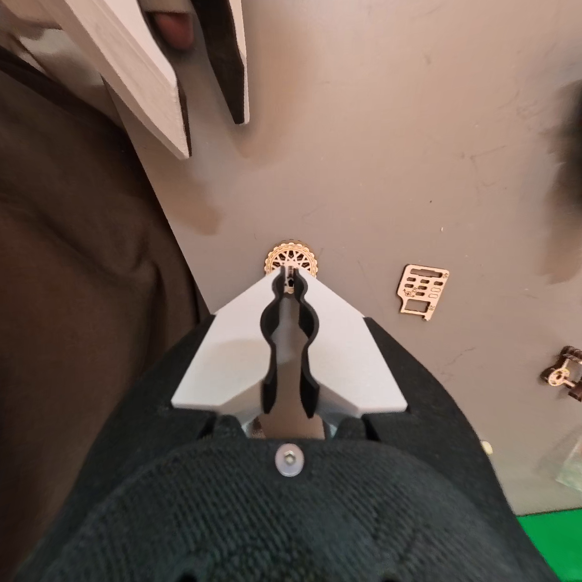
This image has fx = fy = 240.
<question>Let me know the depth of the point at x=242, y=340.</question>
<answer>It's about 8.4 centimeters away.</answer>
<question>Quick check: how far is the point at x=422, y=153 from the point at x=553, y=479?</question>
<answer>Straight line: 33.0 centimeters.</answer>
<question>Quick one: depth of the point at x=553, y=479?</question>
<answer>Close to 23.5 centimeters.</answer>
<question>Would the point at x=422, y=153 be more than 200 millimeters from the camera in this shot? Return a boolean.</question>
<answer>false</answer>
